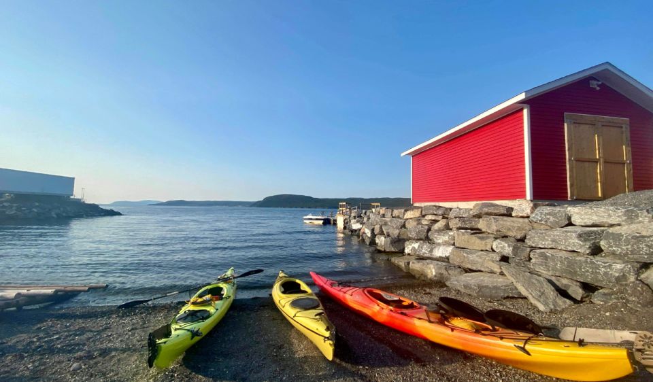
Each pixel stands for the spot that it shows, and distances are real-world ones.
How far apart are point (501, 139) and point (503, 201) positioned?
7.51 ft

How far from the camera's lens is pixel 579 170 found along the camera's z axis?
32.0 ft

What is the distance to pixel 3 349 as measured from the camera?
5.57 meters

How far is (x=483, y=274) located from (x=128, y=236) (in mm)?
29989

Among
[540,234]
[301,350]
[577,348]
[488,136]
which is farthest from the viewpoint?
[488,136]

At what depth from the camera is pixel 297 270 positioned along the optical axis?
1347 cm

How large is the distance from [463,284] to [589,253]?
2977mm

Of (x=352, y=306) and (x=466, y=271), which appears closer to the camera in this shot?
(x=352, y=306)

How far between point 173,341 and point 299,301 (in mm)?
2528

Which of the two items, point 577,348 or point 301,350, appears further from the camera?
point 301,350

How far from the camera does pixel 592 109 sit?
10133 mm

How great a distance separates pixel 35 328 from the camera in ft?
21.7

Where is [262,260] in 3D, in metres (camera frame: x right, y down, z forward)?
(-3.54, 3.84, 15.84)

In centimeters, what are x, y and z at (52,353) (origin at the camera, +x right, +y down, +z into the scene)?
(-514, 306, 539)

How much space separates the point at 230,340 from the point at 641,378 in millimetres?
6532

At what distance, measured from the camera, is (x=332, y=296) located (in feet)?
26.8

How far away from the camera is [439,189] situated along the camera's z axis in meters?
14.7

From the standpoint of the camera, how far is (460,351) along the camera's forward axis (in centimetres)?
503

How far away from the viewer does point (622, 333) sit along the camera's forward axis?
4305 mm

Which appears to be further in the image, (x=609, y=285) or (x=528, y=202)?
(x=528, y=202)

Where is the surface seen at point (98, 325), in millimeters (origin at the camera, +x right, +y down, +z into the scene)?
(-5335, 3166, 6738)

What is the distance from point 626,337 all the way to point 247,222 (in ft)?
158

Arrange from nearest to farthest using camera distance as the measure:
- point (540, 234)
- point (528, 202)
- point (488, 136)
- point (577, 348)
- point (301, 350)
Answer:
point (577, 348) → point (301, 350) → point (540, 234) → point (528, 202) → point (488, 136)
